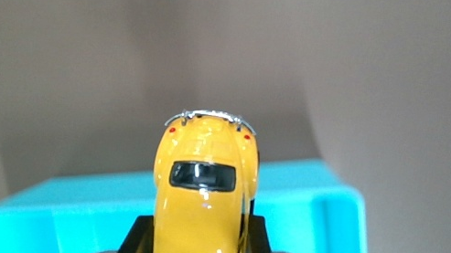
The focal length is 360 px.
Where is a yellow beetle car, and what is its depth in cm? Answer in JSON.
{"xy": [206, 163], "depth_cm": 15.0}
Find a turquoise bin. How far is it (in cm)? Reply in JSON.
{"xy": [63, 220], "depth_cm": 38.5}
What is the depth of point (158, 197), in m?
0.15
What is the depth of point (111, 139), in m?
0.36
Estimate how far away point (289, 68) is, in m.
0.34
